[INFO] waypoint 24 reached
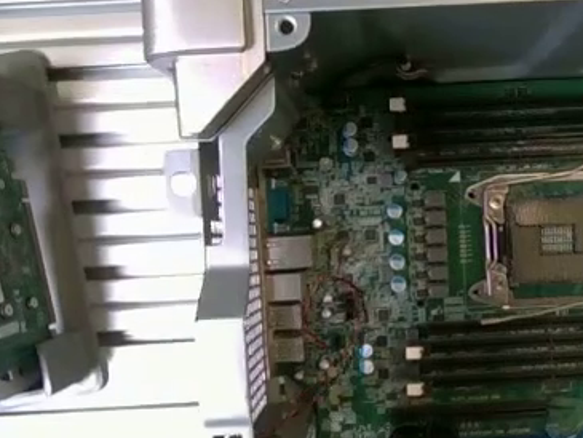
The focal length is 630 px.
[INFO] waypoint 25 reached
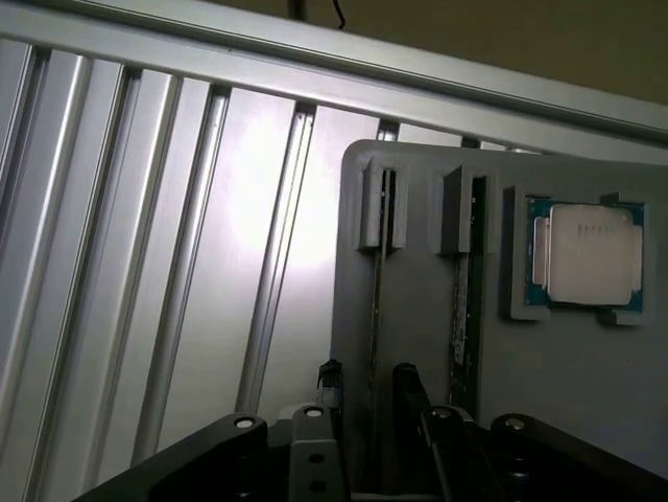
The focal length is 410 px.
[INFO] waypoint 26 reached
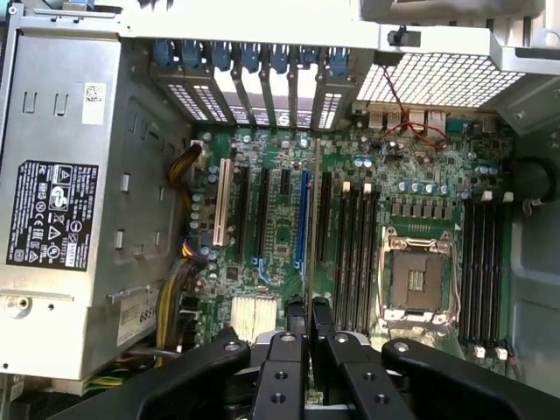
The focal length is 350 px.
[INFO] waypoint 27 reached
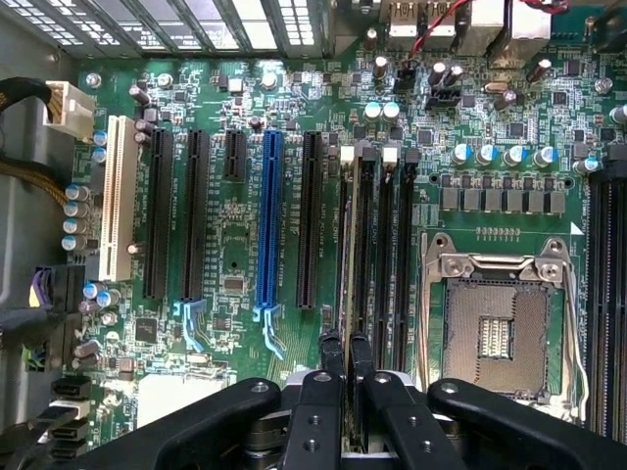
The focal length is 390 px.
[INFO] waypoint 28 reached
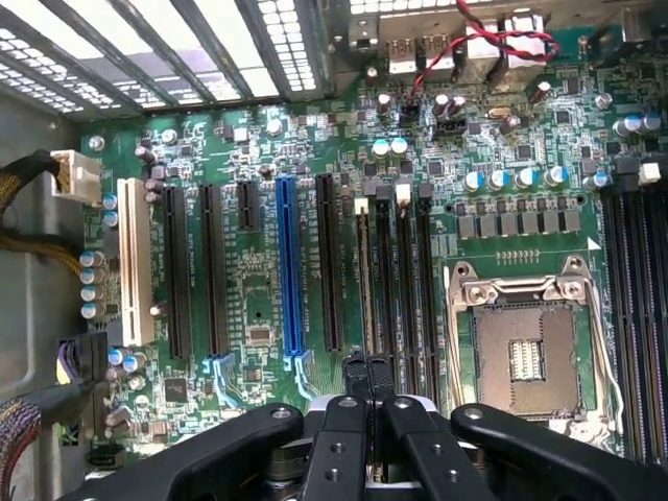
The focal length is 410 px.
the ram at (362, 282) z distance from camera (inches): 8.3
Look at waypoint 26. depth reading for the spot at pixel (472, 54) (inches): 7.9
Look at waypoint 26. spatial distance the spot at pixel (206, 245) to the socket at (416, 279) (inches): 8.3
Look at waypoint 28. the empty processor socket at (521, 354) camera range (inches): 8.1
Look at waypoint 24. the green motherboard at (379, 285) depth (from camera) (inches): 13.9
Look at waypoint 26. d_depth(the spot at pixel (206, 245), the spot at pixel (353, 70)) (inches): 4.1
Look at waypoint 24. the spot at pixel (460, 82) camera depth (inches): 13.8
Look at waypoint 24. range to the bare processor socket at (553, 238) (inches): 13.4
